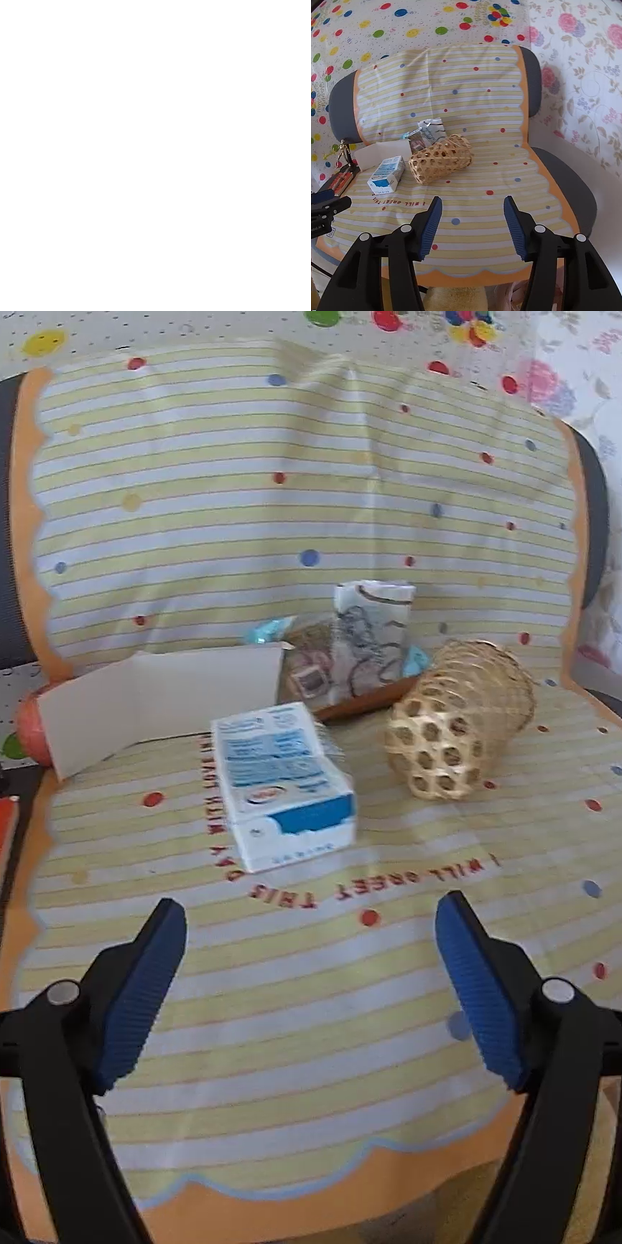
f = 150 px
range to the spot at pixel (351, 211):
258 mm
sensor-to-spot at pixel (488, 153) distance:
442 mm
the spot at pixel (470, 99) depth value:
414 mm
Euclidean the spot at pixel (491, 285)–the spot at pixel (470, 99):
446 mm
